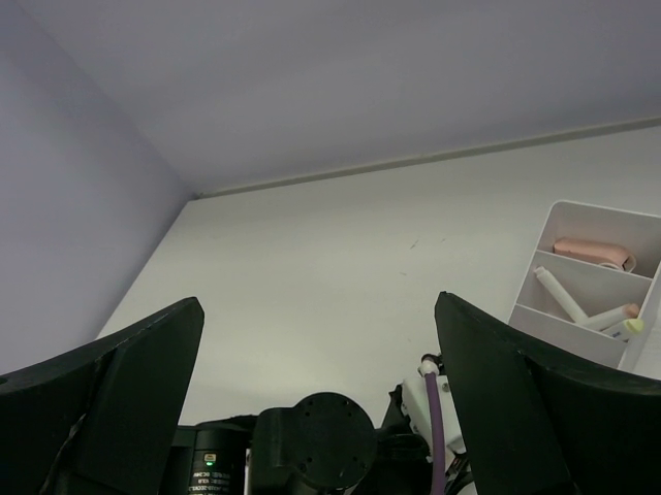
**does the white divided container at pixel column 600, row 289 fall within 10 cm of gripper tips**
No

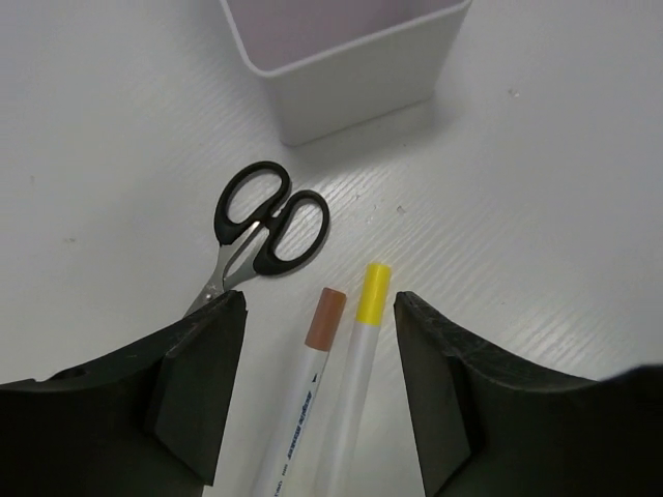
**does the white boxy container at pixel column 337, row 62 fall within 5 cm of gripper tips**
No

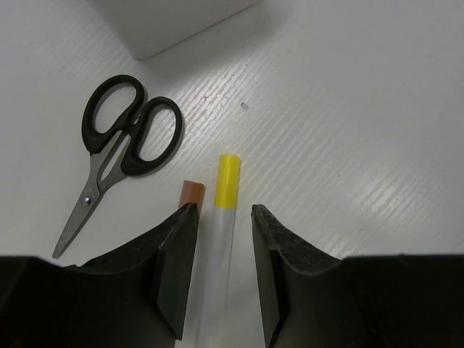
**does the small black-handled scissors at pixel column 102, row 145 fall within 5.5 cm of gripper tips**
No

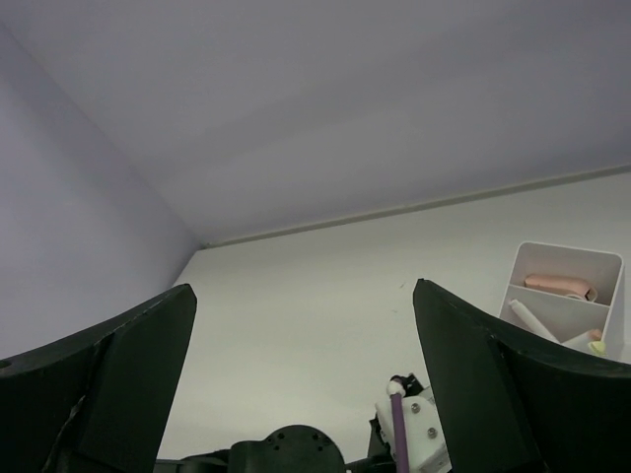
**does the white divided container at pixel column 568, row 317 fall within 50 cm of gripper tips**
Yes

